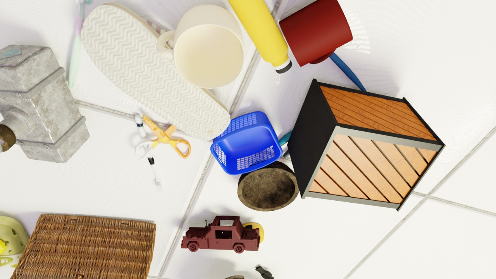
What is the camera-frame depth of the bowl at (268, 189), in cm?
71.0
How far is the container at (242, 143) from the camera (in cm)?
64.3
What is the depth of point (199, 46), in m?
0.452
